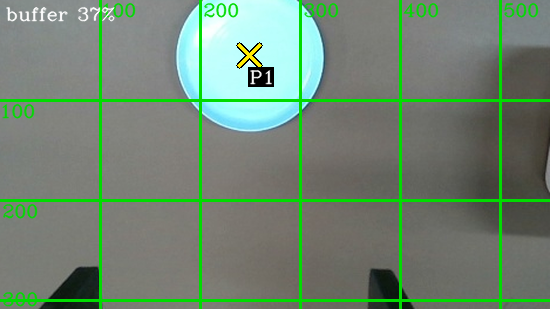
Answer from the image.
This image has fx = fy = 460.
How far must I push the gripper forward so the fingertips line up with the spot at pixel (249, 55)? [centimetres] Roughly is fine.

43 cm

